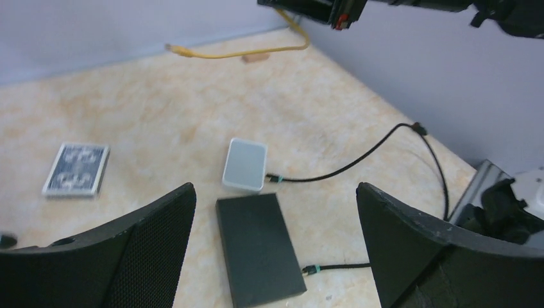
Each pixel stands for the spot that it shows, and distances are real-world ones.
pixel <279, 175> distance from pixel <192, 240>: 188 mm.
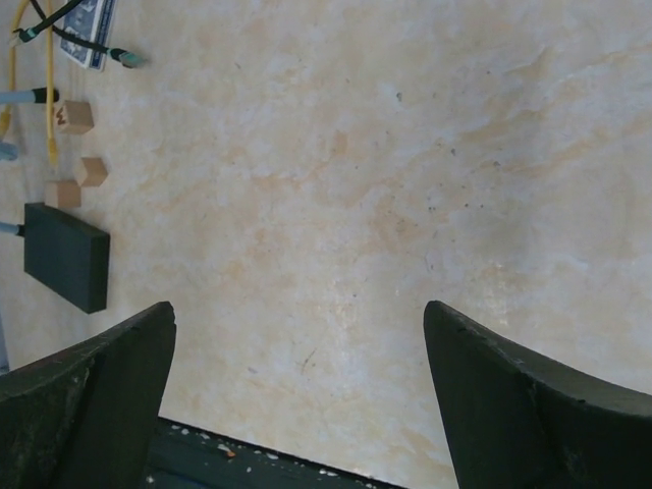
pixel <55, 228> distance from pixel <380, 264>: 429 mm.
